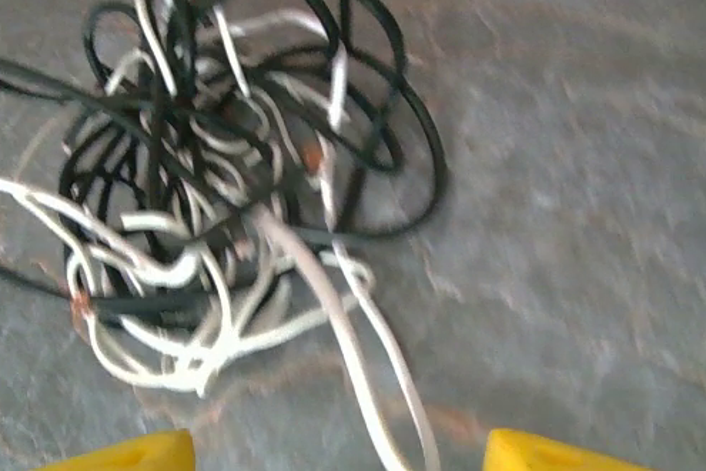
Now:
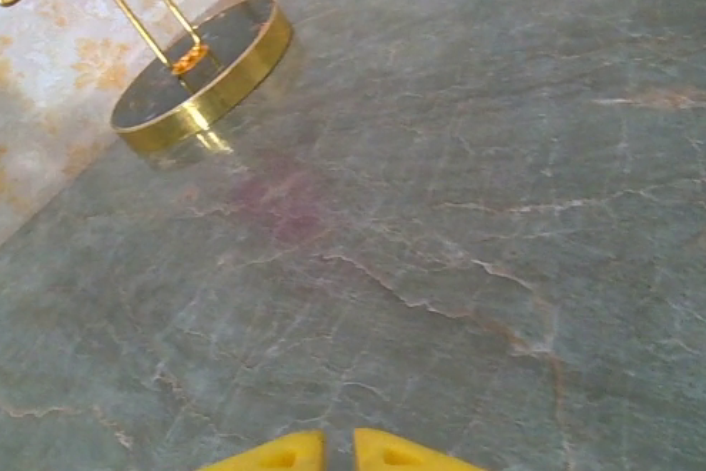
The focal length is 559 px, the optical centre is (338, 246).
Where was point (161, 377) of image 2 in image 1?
out of view
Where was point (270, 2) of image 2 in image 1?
out of view
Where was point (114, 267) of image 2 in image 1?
out of view
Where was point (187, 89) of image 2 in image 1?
out of view
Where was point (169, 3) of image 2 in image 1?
out of view
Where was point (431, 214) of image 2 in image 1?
out of view
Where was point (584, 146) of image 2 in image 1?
out of view
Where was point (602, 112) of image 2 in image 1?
out of view
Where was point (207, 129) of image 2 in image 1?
out of view
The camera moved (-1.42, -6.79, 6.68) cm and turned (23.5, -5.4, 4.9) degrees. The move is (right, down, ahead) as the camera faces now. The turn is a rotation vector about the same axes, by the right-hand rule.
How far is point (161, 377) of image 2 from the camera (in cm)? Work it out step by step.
Same point in image 1: out of view, so can't triangulate
Depth ≈ 22.6 cm
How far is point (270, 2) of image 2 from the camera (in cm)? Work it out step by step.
Same point in image 1: out of view, so can't triangulate
Depth ≈ 41.0 cm
